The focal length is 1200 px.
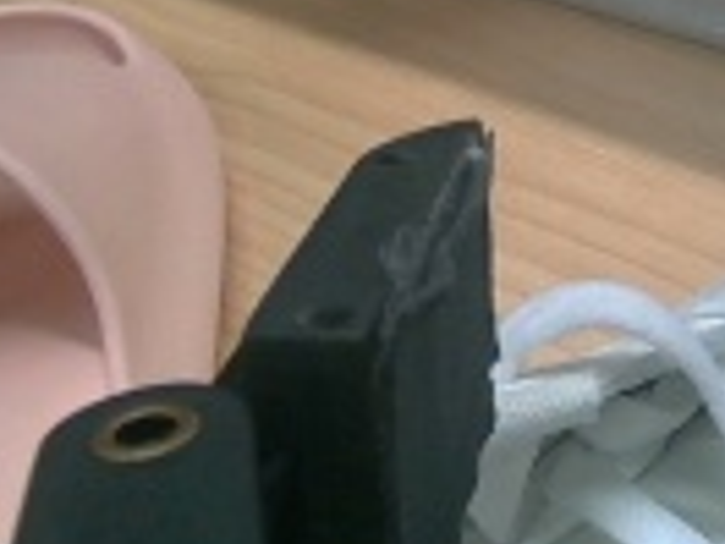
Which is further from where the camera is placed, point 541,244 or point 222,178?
point 222,178

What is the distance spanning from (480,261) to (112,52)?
27.7 cm

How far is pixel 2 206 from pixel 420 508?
0.31m

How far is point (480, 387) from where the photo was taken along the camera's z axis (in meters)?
0.10

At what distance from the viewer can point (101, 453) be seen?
2.88 inches

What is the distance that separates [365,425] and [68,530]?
1.7 cm

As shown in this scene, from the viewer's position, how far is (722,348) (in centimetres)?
15.7

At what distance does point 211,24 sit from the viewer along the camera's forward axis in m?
0.42

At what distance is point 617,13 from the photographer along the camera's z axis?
350mm

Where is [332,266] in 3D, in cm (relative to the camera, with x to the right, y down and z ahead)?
(-0.2, 0.0, 8.3)

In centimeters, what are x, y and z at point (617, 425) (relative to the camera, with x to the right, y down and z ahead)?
(3.6, 2.2, 16.8)

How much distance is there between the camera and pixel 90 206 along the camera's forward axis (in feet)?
0.92

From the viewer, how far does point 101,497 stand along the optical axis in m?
0.07

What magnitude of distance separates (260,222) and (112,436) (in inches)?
10.42

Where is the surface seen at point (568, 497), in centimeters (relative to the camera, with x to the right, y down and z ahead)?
(2.9, 3.2, 17.2)

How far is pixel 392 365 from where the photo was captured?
76 mm

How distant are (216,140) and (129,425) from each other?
0.964 ft

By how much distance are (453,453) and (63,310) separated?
0.856 feet

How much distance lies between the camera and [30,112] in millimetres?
293
